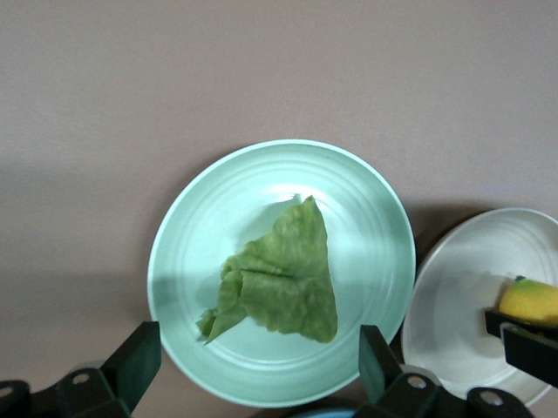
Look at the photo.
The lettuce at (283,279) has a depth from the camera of 24.5 cm.
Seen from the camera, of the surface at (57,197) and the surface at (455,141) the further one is the surface at (455,141).
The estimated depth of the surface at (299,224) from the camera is 23.7 cm.
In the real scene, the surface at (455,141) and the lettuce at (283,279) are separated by 19.0 cm, point to point.
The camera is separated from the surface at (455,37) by 27.7 cm.
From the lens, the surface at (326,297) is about 25.4 cm away.
